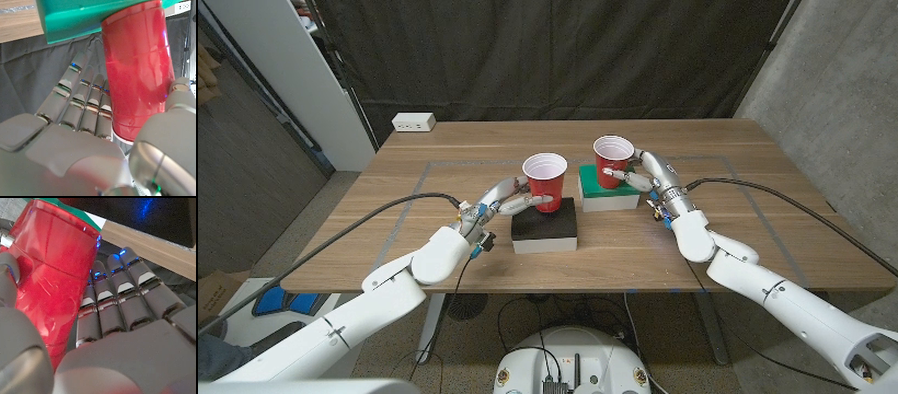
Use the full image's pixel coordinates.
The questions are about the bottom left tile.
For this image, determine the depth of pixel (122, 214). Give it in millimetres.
around 141 millimetres

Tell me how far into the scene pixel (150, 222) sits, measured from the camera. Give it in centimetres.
around 12.8 centimetres

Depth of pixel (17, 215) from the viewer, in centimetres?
around 93.8 centimetres

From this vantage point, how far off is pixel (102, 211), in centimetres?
around 15.9 centimetres

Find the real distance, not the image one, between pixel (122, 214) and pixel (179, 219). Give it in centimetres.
around 5.0 centimetres

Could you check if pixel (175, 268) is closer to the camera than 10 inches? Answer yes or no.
no

